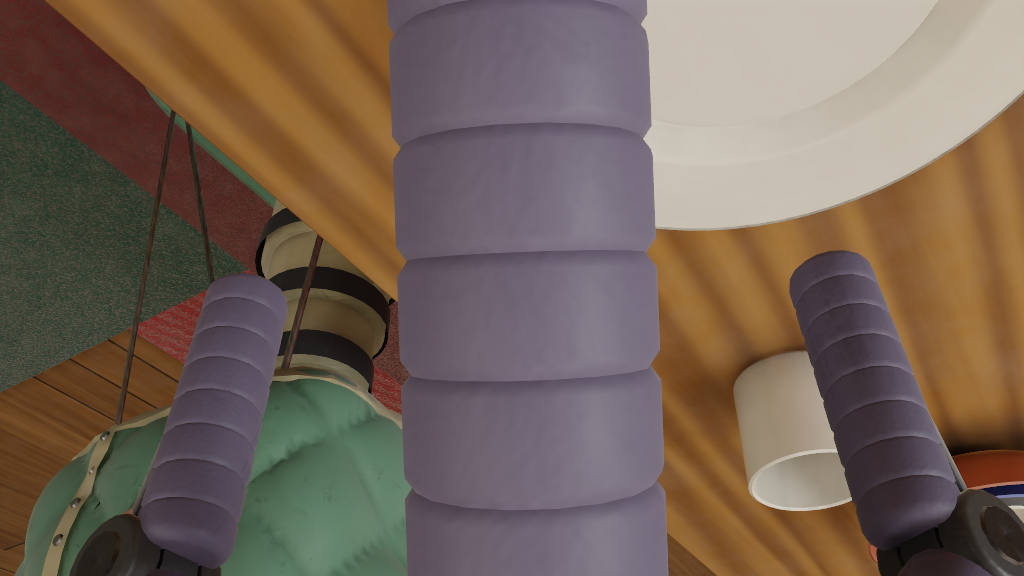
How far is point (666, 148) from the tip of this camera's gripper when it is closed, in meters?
0.36

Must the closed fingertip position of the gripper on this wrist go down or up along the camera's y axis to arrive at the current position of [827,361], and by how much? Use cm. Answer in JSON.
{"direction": "down", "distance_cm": 3.2}

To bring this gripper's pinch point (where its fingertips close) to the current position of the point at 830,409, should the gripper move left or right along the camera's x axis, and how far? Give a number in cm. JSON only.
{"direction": "right", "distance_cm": 4.5}

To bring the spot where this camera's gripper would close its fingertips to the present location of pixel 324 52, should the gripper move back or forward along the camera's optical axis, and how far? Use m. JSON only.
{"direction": "forward", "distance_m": 0.317}

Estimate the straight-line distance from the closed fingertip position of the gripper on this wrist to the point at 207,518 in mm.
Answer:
69

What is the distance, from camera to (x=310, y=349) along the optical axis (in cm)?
87.4

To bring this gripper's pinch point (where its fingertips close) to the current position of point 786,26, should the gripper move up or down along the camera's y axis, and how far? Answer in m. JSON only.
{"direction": "up", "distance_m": 0.108}

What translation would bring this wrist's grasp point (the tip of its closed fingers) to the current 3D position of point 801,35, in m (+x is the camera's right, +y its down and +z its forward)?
(0.140, -0.104, 0.303)

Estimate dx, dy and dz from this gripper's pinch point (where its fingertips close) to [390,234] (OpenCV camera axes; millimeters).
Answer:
(-79, -13, 419)

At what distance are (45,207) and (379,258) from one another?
4.029 feet

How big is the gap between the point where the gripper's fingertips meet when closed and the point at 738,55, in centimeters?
34.5

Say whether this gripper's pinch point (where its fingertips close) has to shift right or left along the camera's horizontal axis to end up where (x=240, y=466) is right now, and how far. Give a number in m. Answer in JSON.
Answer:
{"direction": "left", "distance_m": 0.043}

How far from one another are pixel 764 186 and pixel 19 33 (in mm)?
1194

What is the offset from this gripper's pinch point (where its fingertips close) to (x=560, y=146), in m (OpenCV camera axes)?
(0.000, 0.014, -0.091)

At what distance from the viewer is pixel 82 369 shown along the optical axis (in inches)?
76.98

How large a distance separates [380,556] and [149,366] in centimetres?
148.3

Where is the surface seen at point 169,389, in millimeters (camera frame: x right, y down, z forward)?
(-784, 232, 2016)

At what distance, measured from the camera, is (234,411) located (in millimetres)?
133

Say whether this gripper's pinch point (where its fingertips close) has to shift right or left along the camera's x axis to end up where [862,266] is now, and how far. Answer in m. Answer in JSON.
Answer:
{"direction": "right", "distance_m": 0.054}

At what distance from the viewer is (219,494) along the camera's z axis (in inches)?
4.90
